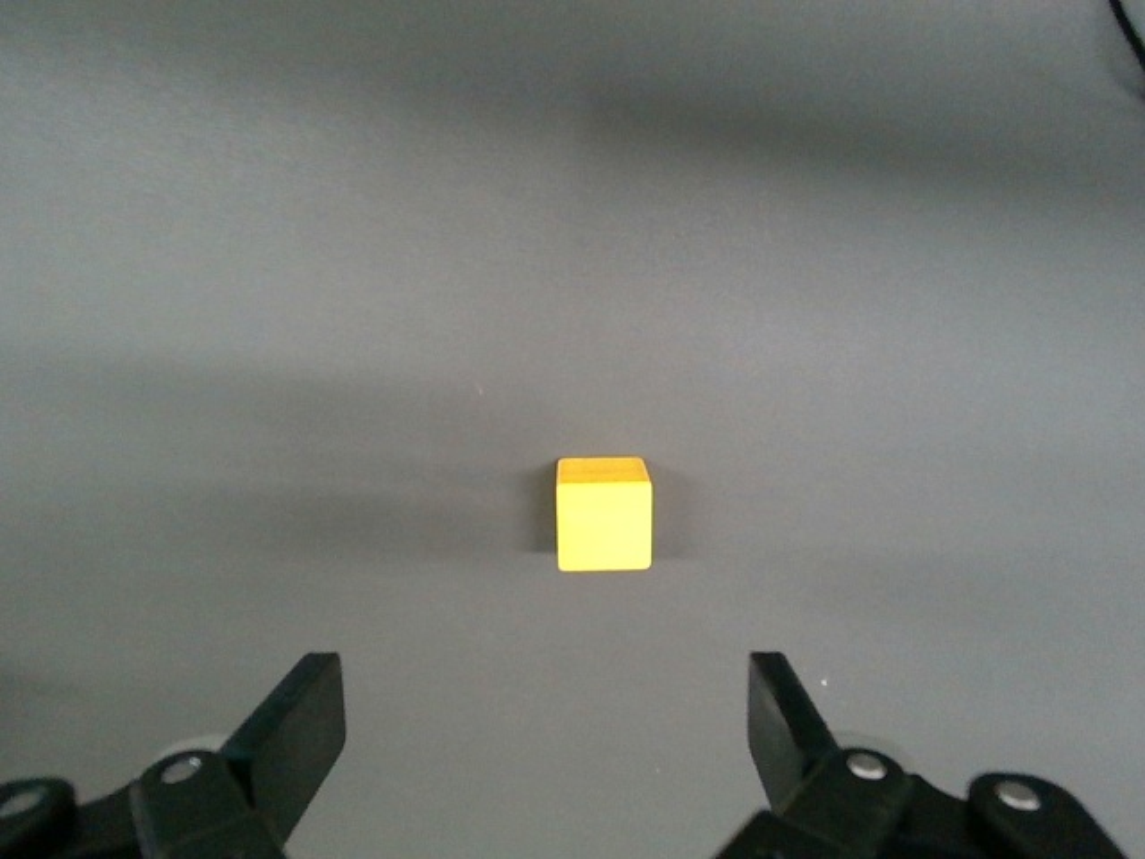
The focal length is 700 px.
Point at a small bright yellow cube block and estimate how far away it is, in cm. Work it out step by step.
Pixel: (602, 491)
Edge pixels: (604, 459), (604, 569)
Apparent size = 569 - 459 = 110 px
Real size ≈ 6.3 cm
Depth = focal length · real size / apparent size = 700 · 6.3 / 110 = 40.1 cm
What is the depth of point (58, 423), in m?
0.40
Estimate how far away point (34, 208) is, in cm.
37.0
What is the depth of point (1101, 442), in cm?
42.1
